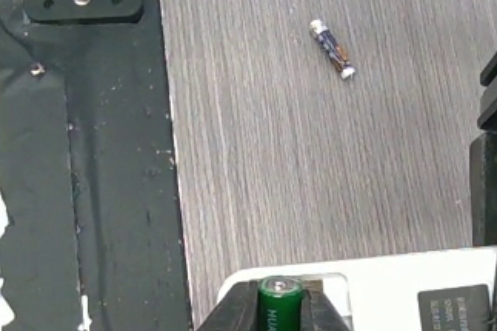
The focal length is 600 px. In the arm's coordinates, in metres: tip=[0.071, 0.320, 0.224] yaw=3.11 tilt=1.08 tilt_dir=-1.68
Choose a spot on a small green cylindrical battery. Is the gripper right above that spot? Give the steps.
Small green cylindrical battery: pixel (280, 294)
Going straight down, the gripper lands at: (277, 298)
Error right in the image ≈ -0.001 m
Error up in the image ≈ 0.000 m
Image right, in the arm's axes = (cos(yaw), sin(yaw)) = (cos(3.11), sin(3.11)) = (-1.000, 0.032)
Image up, in the arm's axes = (-sin(yaw), cos(yaw)) = (-0.032, -1.000)
Move = error right × image right + error up × image up = -0.001 × (-1.000, 0.032) + 0.000 × (-0.032, -1.000) = (0.001, 0.000) m
Goal = tip + move = (0.071, 0.320) + (0.001, 0.000) = (0.072, 0.320) m
Distance to move = √(0.001² + 0.000²) = 0.001 m
Lined up (within 0.02 m)? 0.001 < 0.02, so yes
